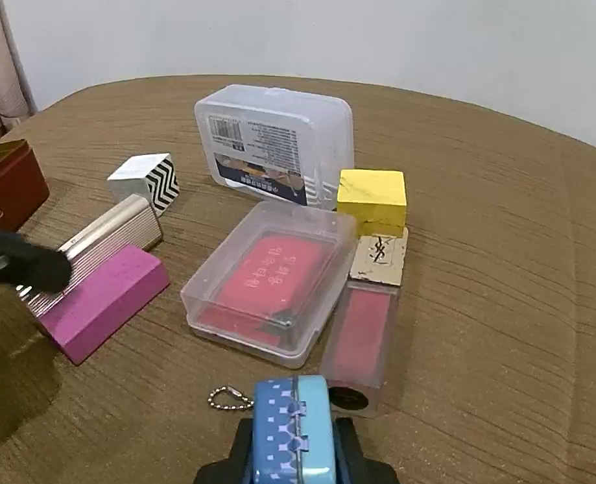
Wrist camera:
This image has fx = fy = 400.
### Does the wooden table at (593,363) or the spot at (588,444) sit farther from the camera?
The wooden table at (593,363).

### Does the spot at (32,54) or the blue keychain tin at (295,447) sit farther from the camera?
The spot at (32,54).

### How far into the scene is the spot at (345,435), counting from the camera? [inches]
About 4 in.

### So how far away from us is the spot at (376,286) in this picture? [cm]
About 17 cm.

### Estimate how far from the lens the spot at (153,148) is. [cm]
About 33 cm.

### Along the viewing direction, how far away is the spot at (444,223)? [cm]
About 22 cm.

